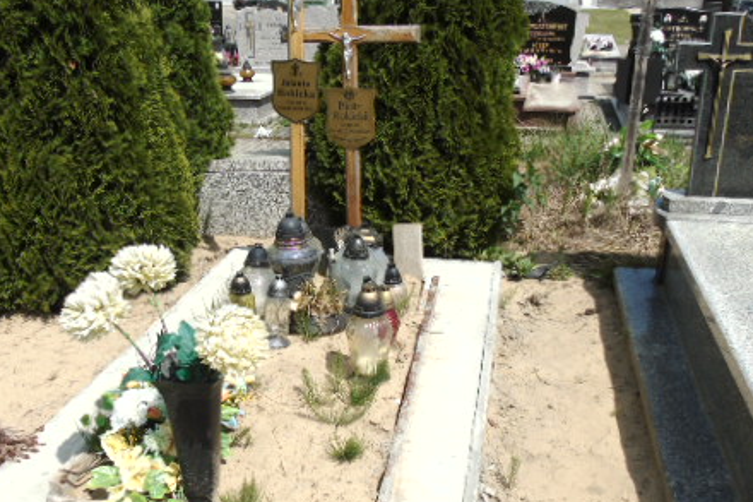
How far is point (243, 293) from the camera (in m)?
2.83
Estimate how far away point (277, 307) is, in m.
2.63
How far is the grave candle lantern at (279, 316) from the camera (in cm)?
267.2
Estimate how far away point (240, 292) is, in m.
2.83
